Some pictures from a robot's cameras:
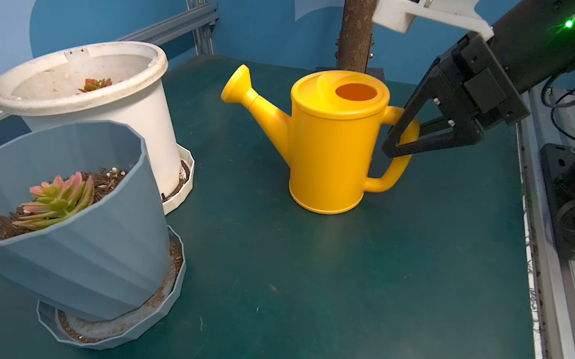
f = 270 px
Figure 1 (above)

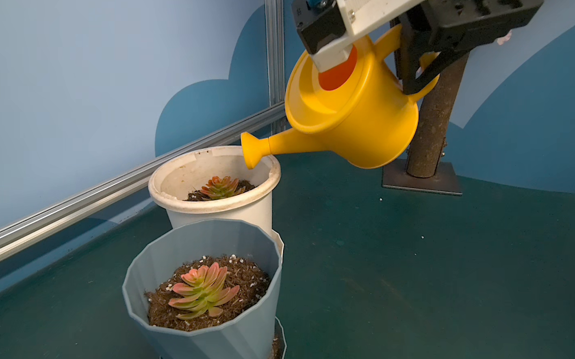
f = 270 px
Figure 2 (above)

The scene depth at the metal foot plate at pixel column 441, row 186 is 576 mm.
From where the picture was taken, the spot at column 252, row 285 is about 253 mm away.
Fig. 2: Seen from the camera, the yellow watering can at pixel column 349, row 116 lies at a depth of 243 mm.
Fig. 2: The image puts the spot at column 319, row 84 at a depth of 264 mm.
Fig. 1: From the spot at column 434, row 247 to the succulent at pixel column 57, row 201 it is 343 mm.
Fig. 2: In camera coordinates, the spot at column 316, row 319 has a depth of 320 mm.
